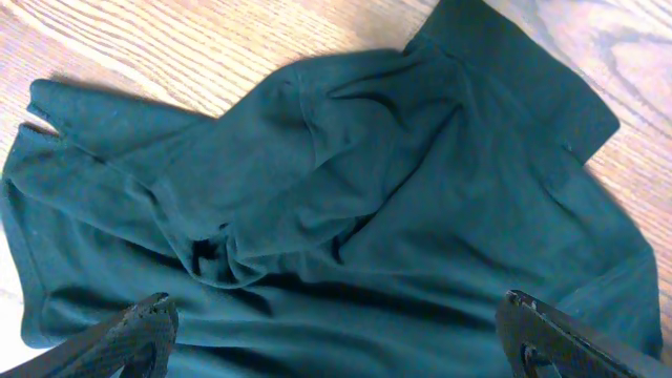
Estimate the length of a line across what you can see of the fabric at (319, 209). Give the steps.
Actual span ~ 56.9 cm
Edges: (11, 251), (587, 173)
Span in pixels = sqrt((587 - 11)**2 + (251 - 173)**2) = 581 px
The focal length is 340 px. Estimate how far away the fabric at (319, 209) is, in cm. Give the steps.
Depth = focal length * actual span / span in pixels = 340 * 56.9 / 581 = 33.3 cm
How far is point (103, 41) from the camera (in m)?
0.335
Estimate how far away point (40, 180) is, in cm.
33.0
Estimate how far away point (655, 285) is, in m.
0.322
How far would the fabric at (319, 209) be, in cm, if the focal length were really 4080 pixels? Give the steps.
Depth = focal length * actual span / span in pixels = 4080 * 56.9 / 581 = 399.6 cm
